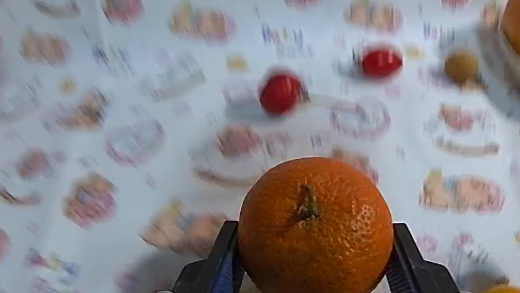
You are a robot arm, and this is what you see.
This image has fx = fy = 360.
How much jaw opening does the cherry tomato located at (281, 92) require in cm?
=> That'd be about 2.6 cm.
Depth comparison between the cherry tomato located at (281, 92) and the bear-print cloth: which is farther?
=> It's the bear-print cloth.
